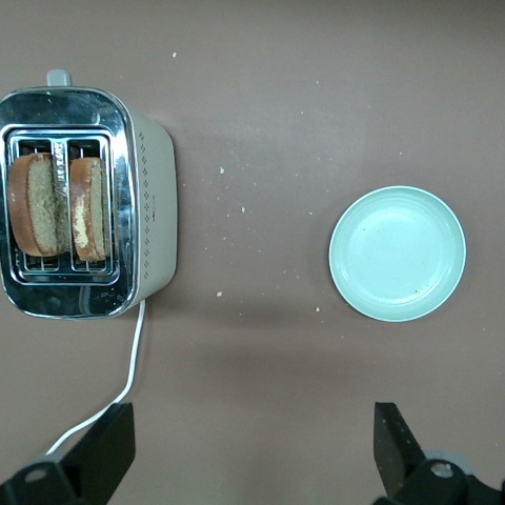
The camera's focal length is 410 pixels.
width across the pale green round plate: 19.7 centimeters
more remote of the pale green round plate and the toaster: The pale green round plate
